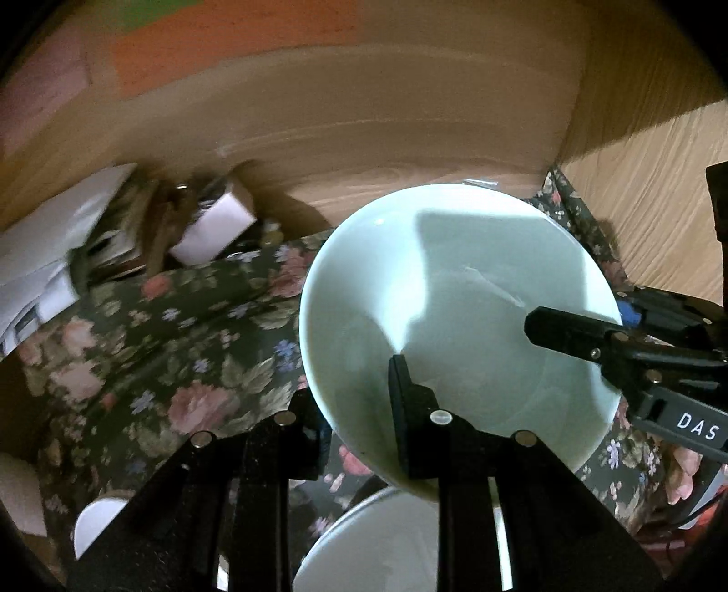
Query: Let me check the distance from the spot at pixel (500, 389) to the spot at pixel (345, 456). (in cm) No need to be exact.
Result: Approx. 12 cm.
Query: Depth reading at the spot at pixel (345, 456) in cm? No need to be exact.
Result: Approx. 17 cm.
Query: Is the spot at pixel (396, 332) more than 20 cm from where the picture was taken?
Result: No.
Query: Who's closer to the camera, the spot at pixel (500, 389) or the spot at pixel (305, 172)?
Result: The spot at pixel (500, 389).
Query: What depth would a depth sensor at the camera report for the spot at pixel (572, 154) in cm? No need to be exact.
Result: Approx. 28 cm.
